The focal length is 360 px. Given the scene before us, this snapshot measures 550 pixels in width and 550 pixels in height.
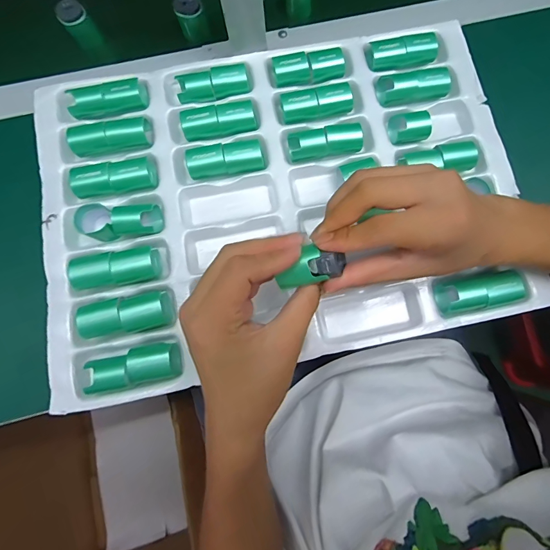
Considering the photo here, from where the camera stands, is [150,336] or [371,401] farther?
[371,401]

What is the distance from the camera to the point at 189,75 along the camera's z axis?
1.115 ft

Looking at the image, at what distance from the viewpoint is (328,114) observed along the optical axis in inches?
13.52

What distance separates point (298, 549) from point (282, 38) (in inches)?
20.71

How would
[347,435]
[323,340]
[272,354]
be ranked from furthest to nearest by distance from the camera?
[347,435] → [323,340] → [272,354]

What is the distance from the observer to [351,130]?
328 millimetres

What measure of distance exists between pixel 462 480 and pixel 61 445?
902 millimetres

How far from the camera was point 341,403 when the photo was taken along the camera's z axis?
40.6 centimetres

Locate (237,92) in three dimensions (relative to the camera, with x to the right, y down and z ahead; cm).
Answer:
(-3.8, -19.2, 35.2)

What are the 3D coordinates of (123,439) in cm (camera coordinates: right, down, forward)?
(-39.9, 42.6, 106.2)

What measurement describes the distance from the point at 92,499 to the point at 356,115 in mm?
1092

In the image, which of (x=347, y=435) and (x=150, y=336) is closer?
(x=150, y=336)

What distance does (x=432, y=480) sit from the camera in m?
0.35

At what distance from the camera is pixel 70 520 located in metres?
0.93

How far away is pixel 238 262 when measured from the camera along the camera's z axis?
217mm

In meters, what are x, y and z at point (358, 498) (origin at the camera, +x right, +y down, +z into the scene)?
(0.082, 0.207, 0.363)

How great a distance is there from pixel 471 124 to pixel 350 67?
5.51 inches

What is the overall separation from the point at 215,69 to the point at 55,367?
0.31m

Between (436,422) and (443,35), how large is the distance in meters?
0.42

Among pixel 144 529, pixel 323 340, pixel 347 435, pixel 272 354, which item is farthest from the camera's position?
pixel 144 529

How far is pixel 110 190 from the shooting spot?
1.126 feet

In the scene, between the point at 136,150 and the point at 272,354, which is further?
the point at 136,150

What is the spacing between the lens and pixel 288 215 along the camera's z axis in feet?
1.09
